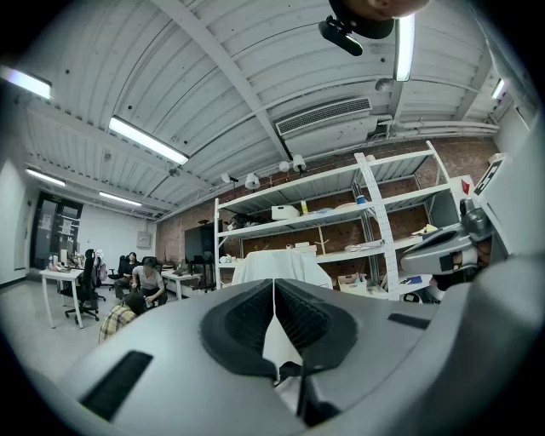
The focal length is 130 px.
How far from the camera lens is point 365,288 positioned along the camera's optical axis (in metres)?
0.882

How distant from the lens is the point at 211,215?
9.024ft

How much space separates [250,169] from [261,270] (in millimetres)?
2446

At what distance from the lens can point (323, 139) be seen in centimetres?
157.0

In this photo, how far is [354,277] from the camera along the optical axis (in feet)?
3.870

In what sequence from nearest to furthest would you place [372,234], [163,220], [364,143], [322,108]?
[322,108]
[372,234]
[364,143]
[163,220]

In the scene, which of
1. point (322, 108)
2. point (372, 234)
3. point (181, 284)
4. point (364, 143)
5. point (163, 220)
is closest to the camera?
point (322, 108)

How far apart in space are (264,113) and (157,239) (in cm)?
542.0

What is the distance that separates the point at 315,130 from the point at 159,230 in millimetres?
5586

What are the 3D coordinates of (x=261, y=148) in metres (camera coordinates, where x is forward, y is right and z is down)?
(2.084, -0.177, -1.222)

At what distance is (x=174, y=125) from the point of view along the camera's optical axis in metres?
1.300

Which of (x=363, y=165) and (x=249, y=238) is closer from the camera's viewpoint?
(x=363, y=165)

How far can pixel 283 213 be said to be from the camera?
1.360 m

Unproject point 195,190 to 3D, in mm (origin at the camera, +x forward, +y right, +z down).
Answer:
(3076, -2028, -743)

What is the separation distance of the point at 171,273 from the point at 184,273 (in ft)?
1.000

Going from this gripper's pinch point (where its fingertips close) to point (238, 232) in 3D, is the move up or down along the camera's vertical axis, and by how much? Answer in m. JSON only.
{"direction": "down", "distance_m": 0.118}

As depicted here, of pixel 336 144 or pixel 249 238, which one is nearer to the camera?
pixel 336 144

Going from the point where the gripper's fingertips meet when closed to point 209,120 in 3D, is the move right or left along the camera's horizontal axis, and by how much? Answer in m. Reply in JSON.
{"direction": "left", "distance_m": 0.848}

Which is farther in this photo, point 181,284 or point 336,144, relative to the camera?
point 181,284

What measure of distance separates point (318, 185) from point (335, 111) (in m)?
0.946

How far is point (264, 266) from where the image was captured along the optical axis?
0.583m

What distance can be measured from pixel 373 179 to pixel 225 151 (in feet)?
7.205

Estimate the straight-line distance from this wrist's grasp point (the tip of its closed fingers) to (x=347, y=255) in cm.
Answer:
112.9

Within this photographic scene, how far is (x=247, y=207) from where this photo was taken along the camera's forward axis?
1.968 metres

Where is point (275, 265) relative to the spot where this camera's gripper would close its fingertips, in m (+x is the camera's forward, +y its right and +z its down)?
(0.462, 0.008, 0.164)

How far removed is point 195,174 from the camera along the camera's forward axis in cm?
246.5

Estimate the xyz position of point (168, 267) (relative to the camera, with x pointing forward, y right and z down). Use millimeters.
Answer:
(2797, -2809, 1345)
